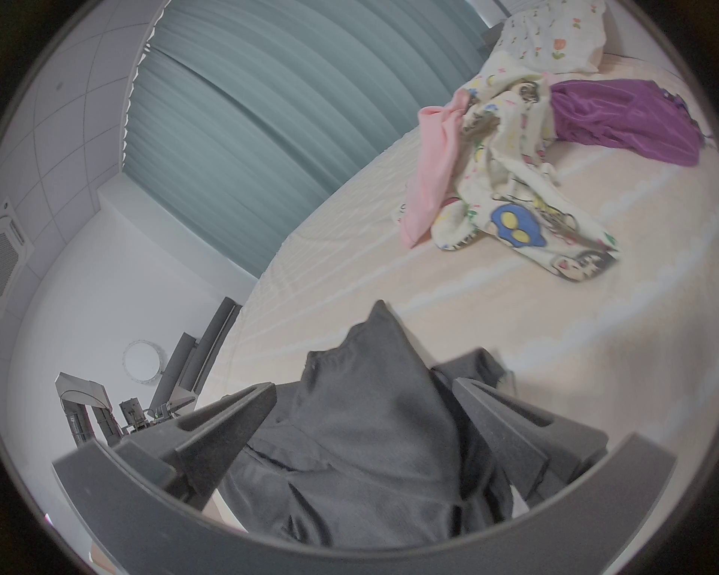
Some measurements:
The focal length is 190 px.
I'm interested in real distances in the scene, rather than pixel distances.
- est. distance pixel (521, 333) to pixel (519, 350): 12mm
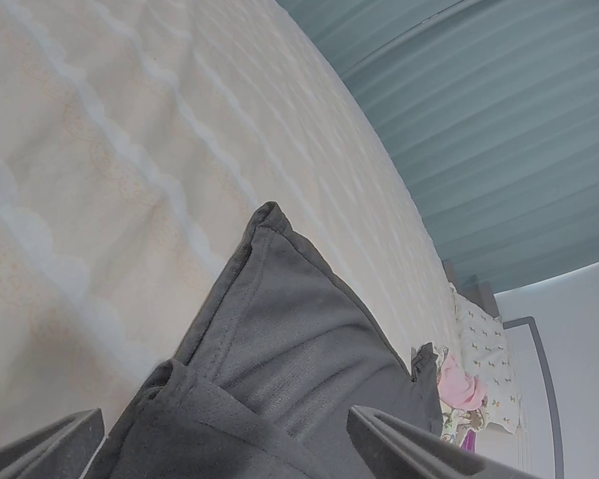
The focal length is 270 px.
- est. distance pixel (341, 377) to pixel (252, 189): 181mm
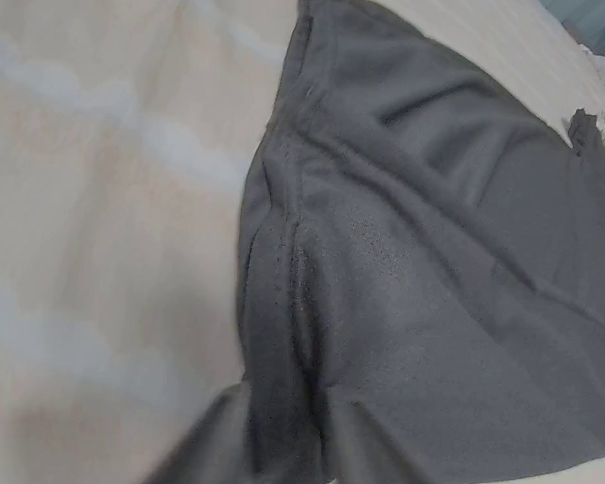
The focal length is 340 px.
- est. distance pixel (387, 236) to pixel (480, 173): 103mm
